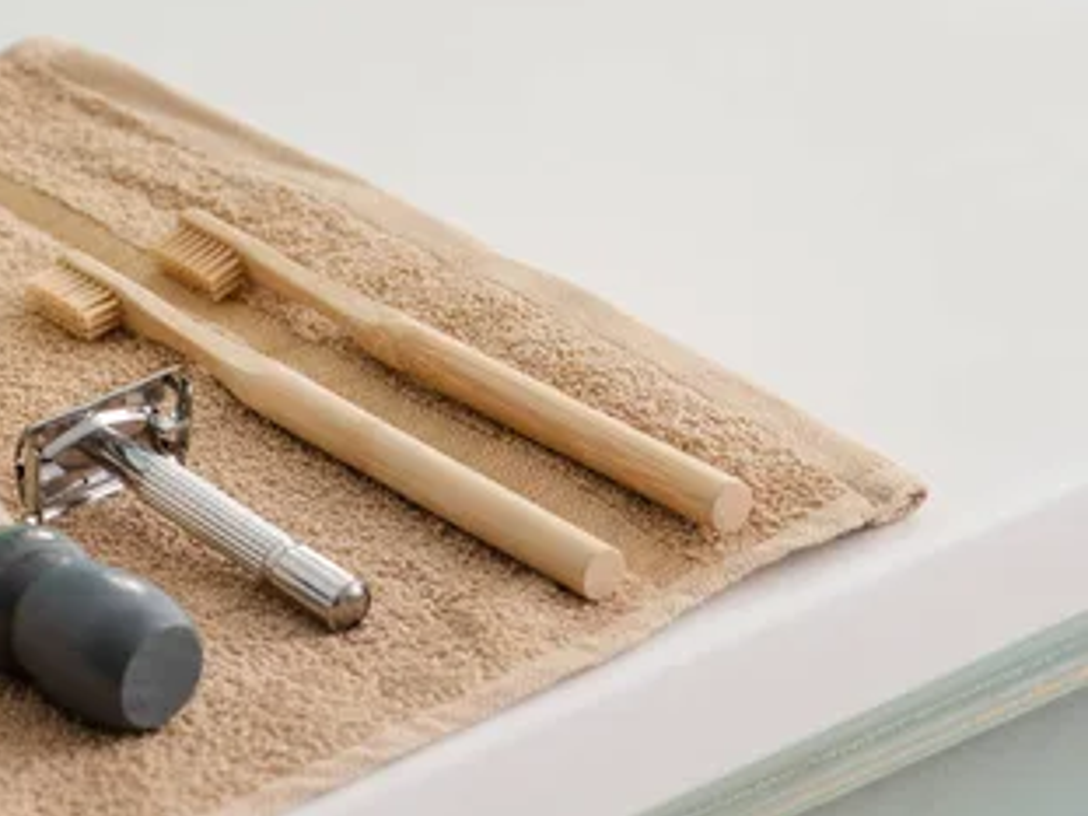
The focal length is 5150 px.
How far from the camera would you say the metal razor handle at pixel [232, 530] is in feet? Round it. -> Close to 4 ft.
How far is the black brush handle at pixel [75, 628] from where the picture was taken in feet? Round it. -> I'd estimate 4 ft.
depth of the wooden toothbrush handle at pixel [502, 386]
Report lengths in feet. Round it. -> Around 4 ft.
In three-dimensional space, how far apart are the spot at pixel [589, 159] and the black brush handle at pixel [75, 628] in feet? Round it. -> Somewhere around 1 ft.
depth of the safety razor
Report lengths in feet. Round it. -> The safety razor sits about 4 ft away.
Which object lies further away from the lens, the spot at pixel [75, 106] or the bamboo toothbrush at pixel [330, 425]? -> the spot at pixel [75, 106]
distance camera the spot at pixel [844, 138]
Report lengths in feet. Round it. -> Approximately 5 ft.
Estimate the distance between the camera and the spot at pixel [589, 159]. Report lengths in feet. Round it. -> 5 ft.
